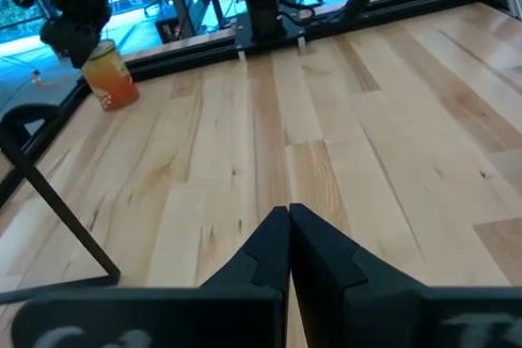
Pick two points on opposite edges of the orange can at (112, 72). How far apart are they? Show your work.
True span ≈ 6.3 cm
Edges: (89, 84), (126, 66)
Apparent span = √((126 - 89)² + (84 - 66)²) = 41 px
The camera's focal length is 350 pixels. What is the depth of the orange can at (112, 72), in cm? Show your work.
Distance from the camera = focal length × true span / apparent span = 350 × 6.3 / 41 = 53.8 cm
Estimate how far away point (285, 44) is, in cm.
61.1
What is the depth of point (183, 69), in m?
0.646
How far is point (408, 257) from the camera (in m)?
0.252
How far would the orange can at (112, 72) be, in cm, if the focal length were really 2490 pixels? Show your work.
Distance from the camera = focal length × true span / apparent span = 2490 × 6.3 / 41 = 382.6 cm
